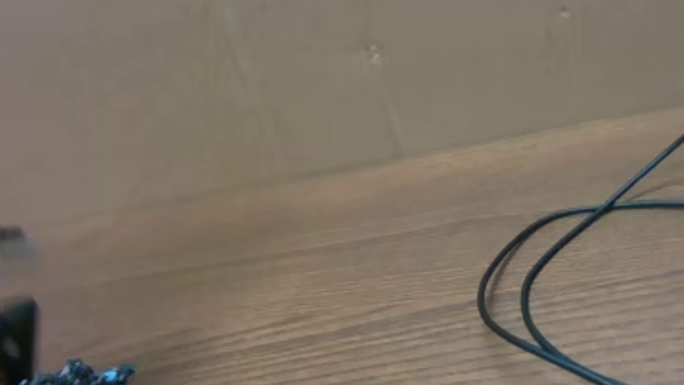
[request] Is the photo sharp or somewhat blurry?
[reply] It is somewhat blurry, especially toward the left side.
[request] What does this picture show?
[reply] It shows a looped black cable lying on a wood-grain surface beside a plain brownish-grey surface, with some dark objects at the lower-left edge.
[request] Point x=389, y=174 and point x=450, y=243: which of them is farther from the lens? Tell me briefly.
[reply] point x=389, y=174
[request] Which is the more distant of the brown wall at x=381, y=0 and point x=583, y=335? Tell me briefly.
[reply] My answer is the brown wall at x=381, y=0.
[request] I'd like the distance from the camera to point x=43, y=54. Tell me briefly.
[reply] Around 0.716 meters.
[request] Depth estimate for point x=135, y=204, please. Tell me briefly.
[reply] Maybe 0.781 meters.
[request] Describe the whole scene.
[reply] A wood-grain surface meets a plain brownish-grey surface along a slanted edge. A thin black cable curves and crosses itself on the right side of the wood. Blurry dark objects, including a crinkled shiny dark one, poke in at the lower left.
